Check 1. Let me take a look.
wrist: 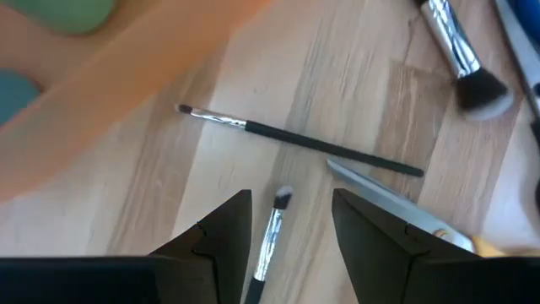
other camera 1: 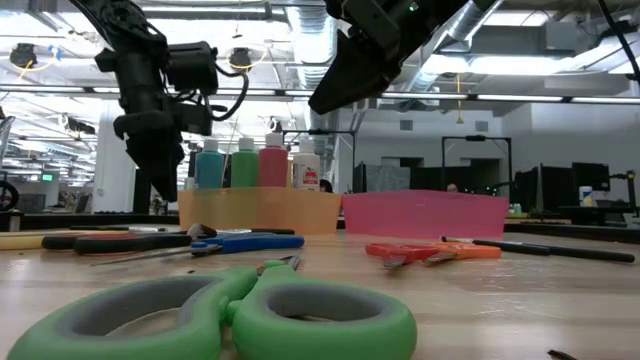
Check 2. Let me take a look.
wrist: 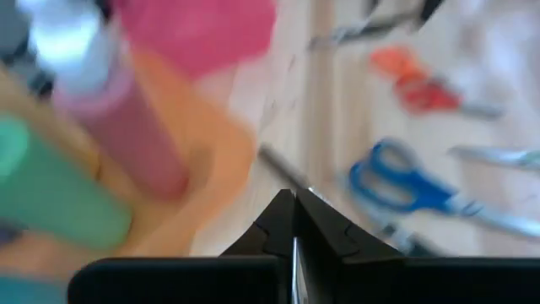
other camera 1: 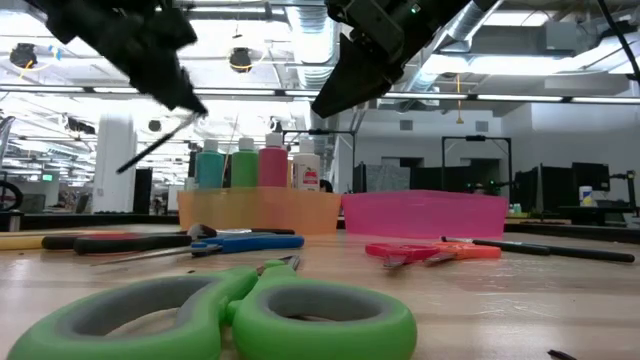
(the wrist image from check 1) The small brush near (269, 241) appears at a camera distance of 0.15 meters.
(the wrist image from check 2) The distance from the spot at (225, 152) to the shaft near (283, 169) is 0.07 meters.
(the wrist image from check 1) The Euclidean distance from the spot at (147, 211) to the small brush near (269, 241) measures 0.07 meters.
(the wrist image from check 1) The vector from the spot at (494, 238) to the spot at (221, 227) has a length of 0.18 meters.
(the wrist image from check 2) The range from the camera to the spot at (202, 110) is 0.28 meters.
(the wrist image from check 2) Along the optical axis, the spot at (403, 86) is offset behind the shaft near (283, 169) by 0.06 meters.
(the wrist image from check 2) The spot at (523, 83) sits 0.36 meters from the camera.
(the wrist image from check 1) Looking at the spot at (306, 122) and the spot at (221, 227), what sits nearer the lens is the spot at (221, 227).
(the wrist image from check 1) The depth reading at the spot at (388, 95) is 0.16 meters.
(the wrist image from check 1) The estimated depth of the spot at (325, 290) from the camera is 0.16 meters.
